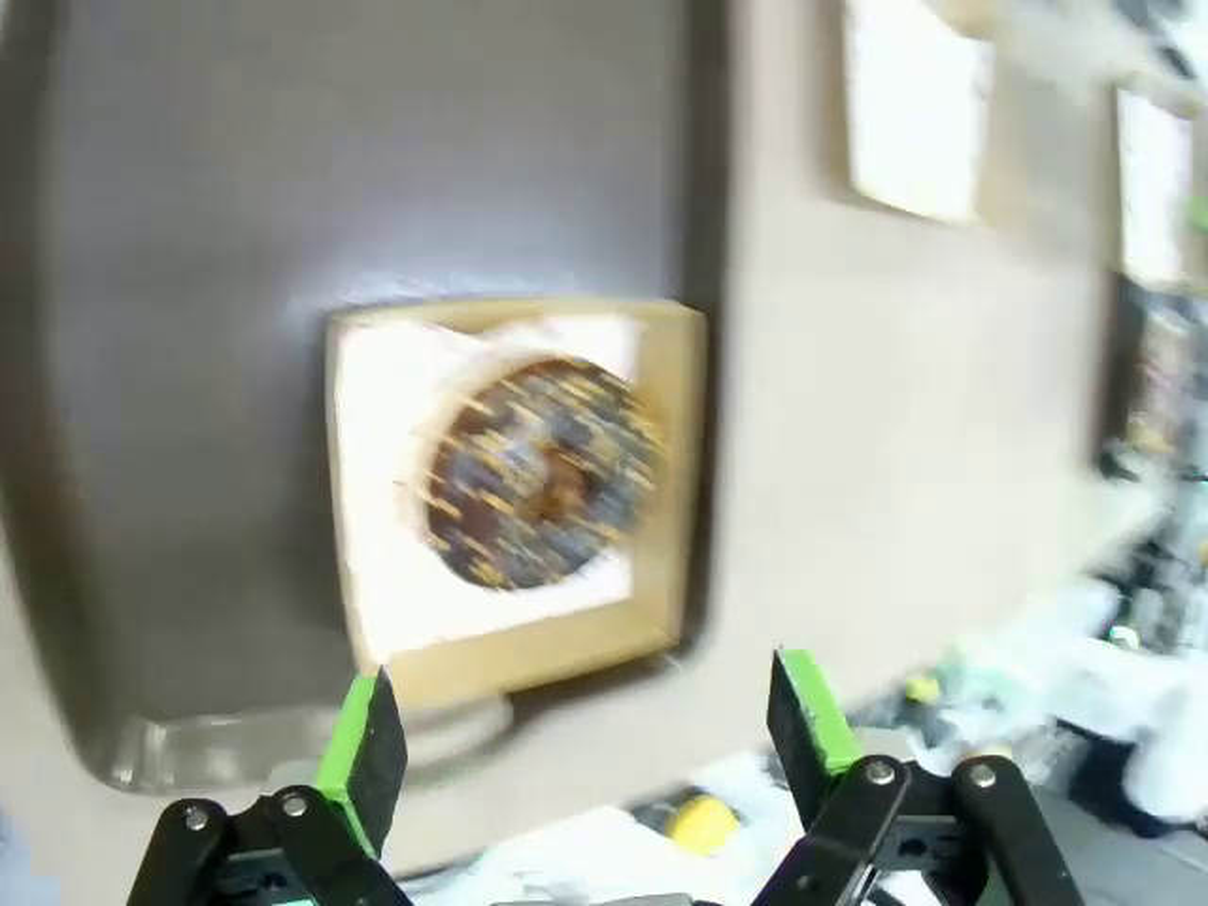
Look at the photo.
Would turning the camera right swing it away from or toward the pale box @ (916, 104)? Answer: toward
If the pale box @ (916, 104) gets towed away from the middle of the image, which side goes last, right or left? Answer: left
